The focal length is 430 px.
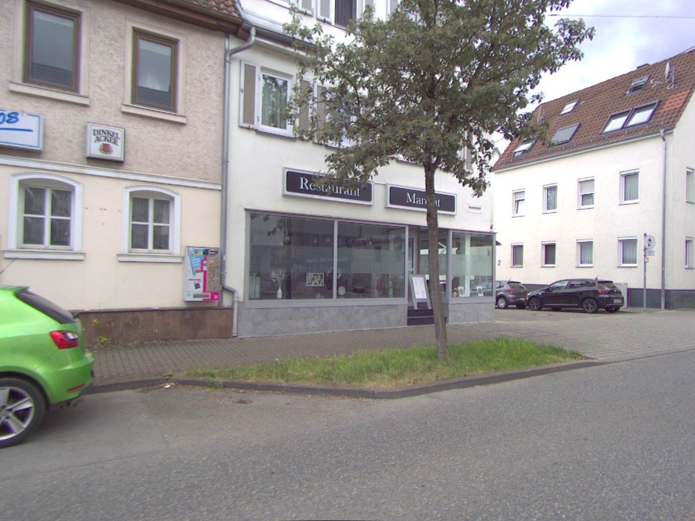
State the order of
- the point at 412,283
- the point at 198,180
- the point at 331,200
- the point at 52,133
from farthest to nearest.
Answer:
the point at 412,283 → the point at 331,200 → the point at 198,180 → the point at 52,133

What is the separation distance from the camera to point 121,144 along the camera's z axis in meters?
7.84

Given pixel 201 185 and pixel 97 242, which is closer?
pixel 97 242

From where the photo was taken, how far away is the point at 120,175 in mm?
7806

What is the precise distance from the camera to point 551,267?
2355 cm

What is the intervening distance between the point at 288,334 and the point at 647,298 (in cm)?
1803

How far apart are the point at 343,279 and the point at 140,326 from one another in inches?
204

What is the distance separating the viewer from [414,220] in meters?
11.7

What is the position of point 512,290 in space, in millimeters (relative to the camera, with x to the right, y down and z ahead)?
(8252, 1463, 21726)

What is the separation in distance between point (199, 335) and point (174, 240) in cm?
187

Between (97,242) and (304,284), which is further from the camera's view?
(304,284)

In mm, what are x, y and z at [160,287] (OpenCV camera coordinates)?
(-3632, 507, 8169)

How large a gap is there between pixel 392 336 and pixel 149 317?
498cm

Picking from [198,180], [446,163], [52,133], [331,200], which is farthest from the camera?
[331,200]

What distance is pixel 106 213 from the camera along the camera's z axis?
766 cm

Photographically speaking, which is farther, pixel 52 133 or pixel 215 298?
pixel 215 298

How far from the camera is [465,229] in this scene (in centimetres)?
1258

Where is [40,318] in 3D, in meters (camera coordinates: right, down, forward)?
(-2.93, 0.53, 3.98)

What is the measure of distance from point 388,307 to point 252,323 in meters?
3.67

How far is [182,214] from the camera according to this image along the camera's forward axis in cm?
840

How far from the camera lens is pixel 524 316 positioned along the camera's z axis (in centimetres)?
1472

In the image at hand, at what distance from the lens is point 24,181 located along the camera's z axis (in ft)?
23.6

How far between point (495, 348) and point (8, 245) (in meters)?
8.57
